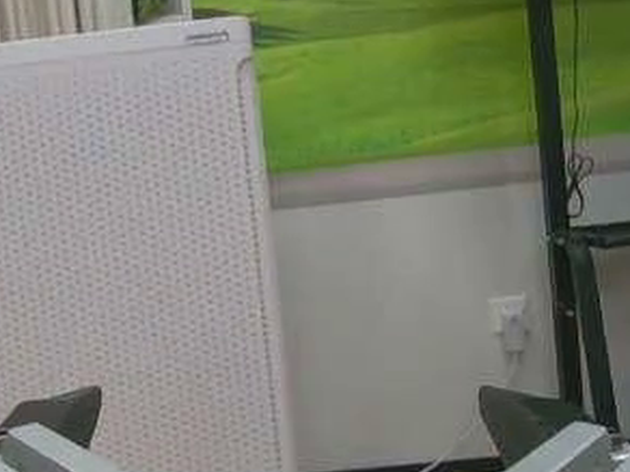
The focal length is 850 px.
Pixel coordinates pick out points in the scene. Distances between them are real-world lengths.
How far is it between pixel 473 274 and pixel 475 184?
0.680 feet

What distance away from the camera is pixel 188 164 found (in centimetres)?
141.0

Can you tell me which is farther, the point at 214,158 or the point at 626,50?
the point at 626,50

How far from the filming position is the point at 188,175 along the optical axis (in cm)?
141.2

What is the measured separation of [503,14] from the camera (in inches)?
75.34

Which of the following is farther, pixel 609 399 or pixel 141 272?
pixel 609 399

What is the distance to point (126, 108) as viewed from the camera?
139.5 centimetres

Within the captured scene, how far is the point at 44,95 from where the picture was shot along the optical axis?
138.6 cm

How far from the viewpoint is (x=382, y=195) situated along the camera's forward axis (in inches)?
76.89

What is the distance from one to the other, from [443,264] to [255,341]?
66.6 centimetres

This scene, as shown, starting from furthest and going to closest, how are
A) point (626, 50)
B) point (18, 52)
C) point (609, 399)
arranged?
1. point (626, 50)
2. point (609, 399)
3. point (18, 52)

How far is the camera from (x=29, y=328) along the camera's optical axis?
142.9cm

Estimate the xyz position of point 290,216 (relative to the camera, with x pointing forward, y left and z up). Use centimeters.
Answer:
(194.5, 5.9, 4.5)

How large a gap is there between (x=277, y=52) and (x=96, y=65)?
60.2 centimetres

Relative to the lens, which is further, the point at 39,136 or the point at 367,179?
the point at 367,179

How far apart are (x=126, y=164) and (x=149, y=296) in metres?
0.226

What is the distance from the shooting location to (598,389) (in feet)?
5.580

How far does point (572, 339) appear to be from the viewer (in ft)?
6.101

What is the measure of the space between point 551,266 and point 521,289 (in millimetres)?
149

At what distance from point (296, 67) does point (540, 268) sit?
71.8 cm

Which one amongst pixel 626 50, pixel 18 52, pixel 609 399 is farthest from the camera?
pixel 626 50

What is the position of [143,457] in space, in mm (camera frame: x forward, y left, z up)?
(1468, 298, -385)

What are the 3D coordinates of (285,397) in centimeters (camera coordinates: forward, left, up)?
(147.0, 5.2, -27.7)
